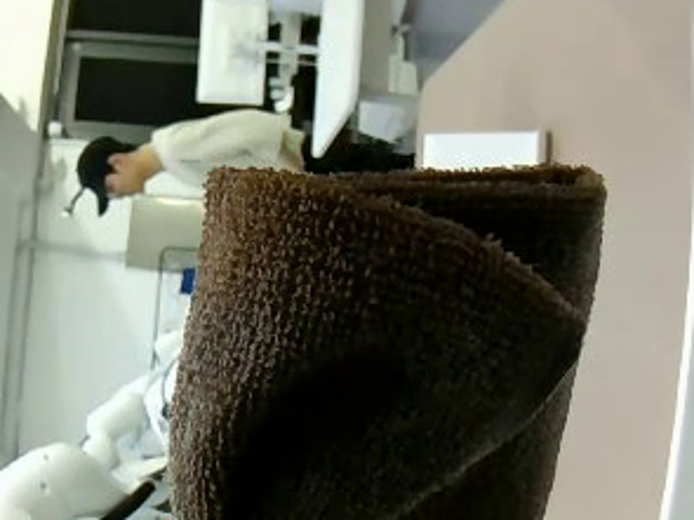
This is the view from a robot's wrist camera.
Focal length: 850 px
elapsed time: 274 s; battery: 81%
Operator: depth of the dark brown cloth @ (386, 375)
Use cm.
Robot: 12.4 centimeters.
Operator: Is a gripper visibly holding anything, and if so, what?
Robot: No gripper fingers are visible
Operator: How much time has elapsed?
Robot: The elapsed time is 274 s.
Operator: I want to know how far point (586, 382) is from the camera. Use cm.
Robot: 61.4 centimeters.
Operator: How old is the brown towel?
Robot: I can't tell the towel's age from the photo.
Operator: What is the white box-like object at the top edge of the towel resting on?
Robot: It is on the beige tabletop, next to the towel.
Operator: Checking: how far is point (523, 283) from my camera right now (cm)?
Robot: 12.3 centimeters.
